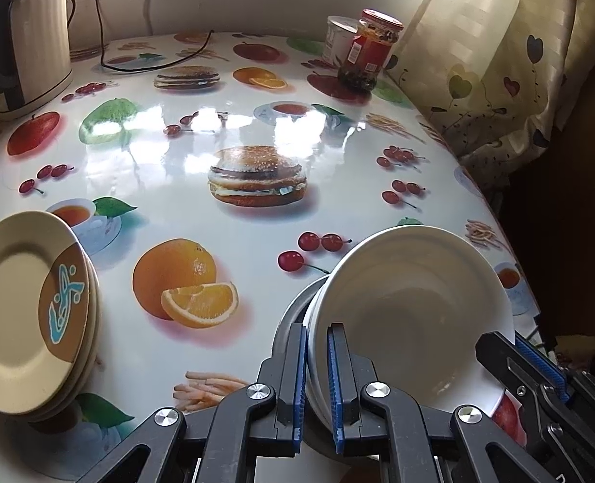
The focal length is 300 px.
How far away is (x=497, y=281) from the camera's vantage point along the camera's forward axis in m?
0.130

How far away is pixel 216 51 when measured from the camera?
0.419 m

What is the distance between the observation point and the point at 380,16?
1.083ft

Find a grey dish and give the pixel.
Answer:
(289, 318)

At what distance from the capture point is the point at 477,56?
16.34 inches

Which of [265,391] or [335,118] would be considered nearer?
[265,391]

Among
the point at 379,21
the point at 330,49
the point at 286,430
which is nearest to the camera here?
the point at 286,430

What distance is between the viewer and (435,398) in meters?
0.137

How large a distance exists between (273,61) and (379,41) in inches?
6.96

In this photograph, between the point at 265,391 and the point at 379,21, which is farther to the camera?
the point at 379,21

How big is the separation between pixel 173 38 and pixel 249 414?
1.979 feet

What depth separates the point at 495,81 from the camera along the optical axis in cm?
48.8

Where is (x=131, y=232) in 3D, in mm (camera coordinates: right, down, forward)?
(-135, -8, 215)

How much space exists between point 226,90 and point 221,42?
0.196m

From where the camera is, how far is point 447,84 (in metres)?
0.488

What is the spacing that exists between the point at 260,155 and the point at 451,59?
46.8cm

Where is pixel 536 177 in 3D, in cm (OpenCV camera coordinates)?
(75.1, -21.8, 70.4)

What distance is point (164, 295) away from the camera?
196 millimetres
